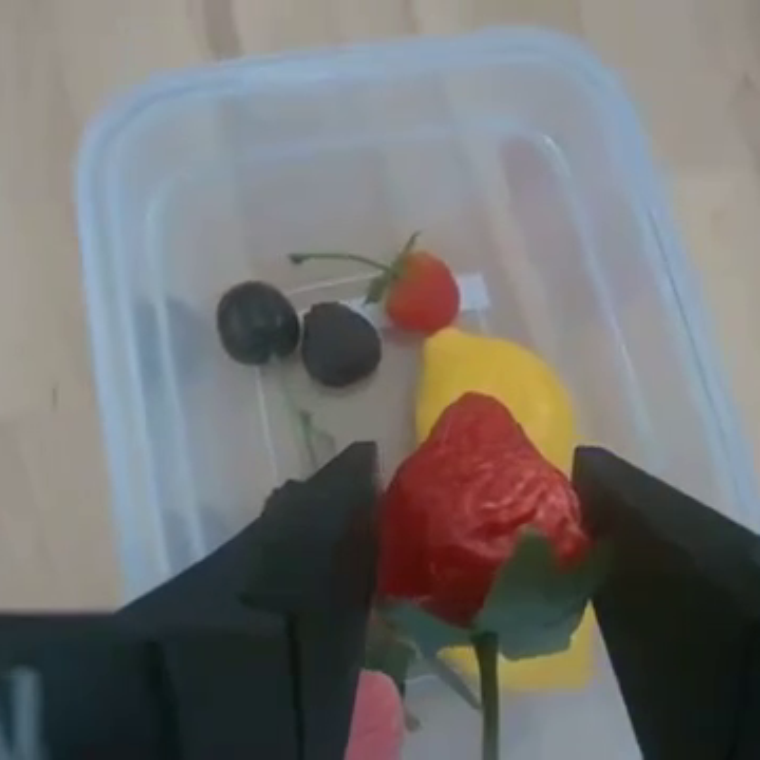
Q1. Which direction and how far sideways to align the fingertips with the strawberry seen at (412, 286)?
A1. left 1.1 cm

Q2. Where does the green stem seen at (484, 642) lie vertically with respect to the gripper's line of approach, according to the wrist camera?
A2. down 1.1 cm

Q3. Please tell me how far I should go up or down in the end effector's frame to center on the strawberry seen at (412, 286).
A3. up 0.7 cm

